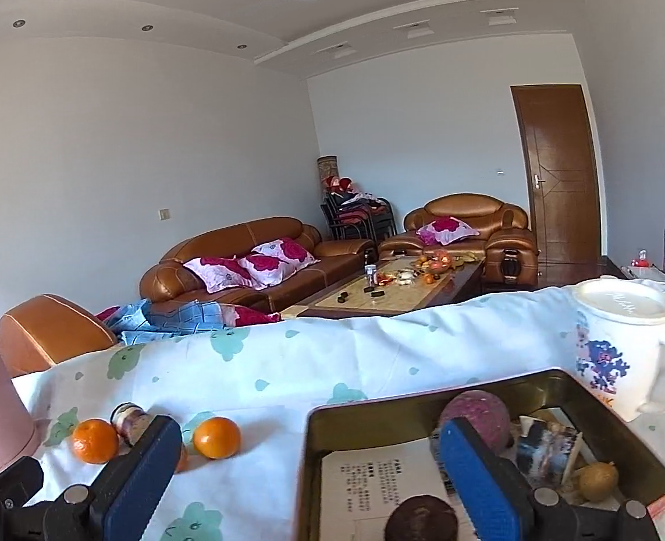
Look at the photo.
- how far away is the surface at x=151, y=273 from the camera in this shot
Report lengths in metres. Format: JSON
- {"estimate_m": 2.443}
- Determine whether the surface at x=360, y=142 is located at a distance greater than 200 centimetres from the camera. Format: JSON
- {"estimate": true}
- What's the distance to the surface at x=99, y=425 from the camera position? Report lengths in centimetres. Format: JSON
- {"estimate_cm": 25.2}
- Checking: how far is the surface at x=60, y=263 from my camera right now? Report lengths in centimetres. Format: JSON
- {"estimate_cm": 192.9}
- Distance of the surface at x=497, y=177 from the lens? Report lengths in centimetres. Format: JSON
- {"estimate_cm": 375.7}
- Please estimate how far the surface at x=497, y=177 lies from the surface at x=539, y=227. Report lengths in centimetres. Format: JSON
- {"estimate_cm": 74.5}
